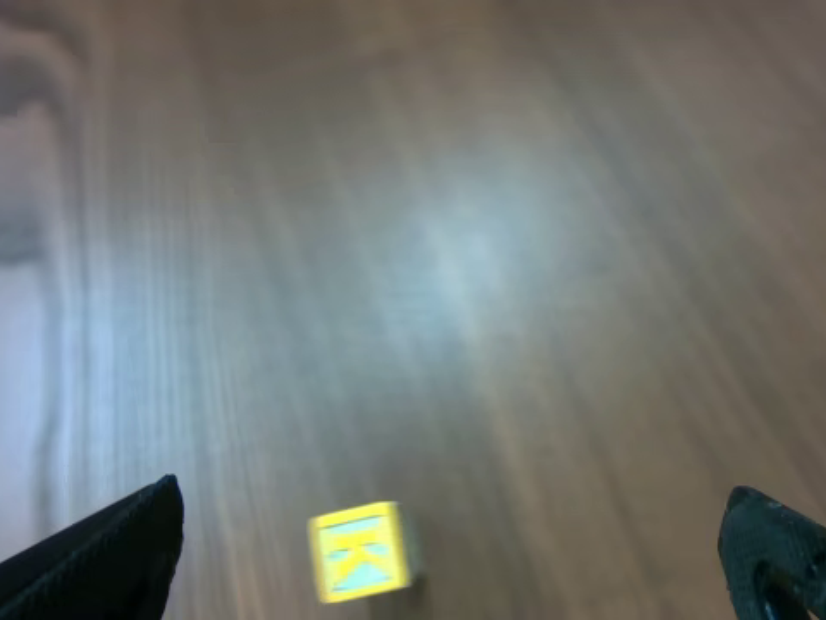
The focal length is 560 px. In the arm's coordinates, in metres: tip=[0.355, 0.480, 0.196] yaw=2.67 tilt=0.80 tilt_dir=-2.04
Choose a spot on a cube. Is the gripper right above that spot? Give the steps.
Cube: at (363, 545)
Going straight down, the gripper lands at: (455, 521)
Offset right in the image: about -0.033 m
Offset up in the image: about -0.009 m
Image right, in the arm's axes = (cos(yaw), sin(yaw)) = (cos(2.67), sin(2.67)) = (-0.891, 0.454)
Image up, in the arm's axes = (-sin(yaw), cos(yaw)) = (-0.454, -0.891)
Move = offset right * image right + offset up * image up = -0.033 * (-0.891, 0.454) + (-0.009) * (-0.454, -0.891) = (0.033, -0.007) m
New position = tip + move = (0.355, 0.480) + (0.033, -0.007) = (0.388, 0.473) m
Distance to move = sqrt(0.033^2 + (-0.007)^2) = 0.034 m
Lined up (within 0.02 m)? 0.034 >= 0.02, so no
